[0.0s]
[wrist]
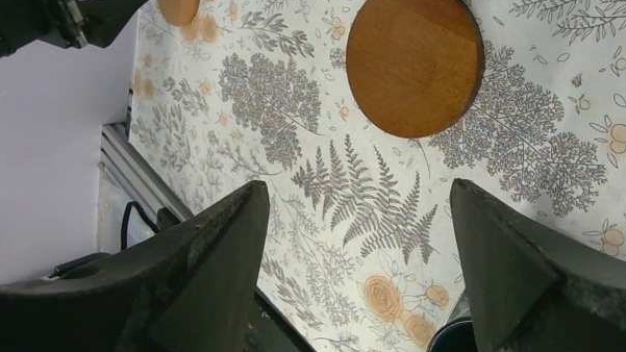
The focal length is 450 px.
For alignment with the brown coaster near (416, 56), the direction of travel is right.
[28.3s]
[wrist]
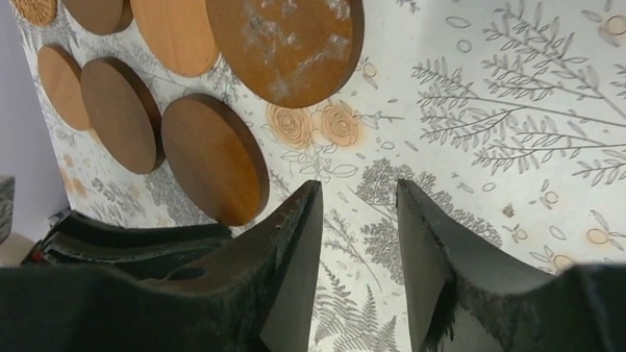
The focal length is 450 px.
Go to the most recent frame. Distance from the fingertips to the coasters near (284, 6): 134 millimeters.
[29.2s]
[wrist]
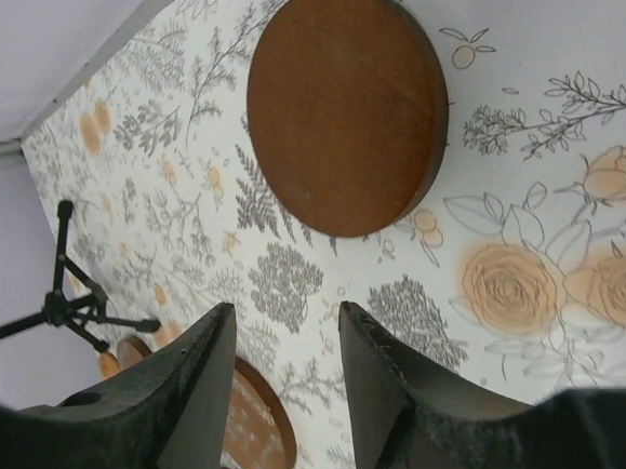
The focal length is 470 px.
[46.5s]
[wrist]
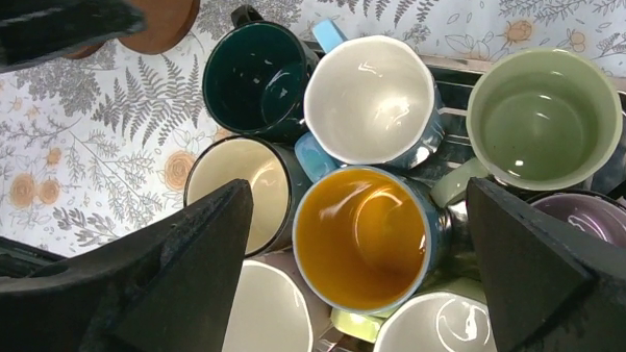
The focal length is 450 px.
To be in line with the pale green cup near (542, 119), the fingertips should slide 140 millimeters right.
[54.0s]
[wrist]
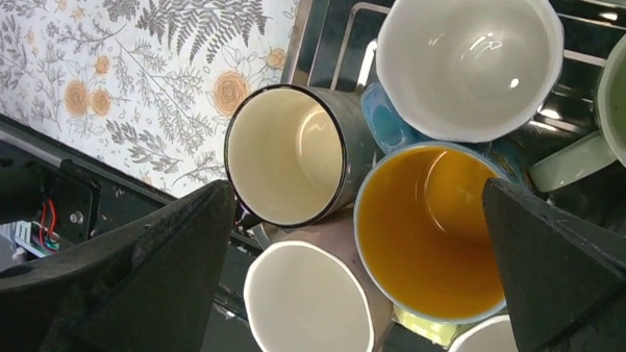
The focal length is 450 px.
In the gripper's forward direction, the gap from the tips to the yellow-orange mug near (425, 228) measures 58 millimeters.
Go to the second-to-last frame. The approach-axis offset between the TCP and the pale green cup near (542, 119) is 149 millimeters.
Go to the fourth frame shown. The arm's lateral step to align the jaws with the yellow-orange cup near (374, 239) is 11 millimeters right.
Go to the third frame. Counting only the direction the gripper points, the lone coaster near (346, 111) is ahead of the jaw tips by 94 millimeters.
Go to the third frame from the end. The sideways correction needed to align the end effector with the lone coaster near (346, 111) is 25 millimeters right.
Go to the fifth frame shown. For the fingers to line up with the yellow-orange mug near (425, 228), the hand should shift 43 millimeters right.
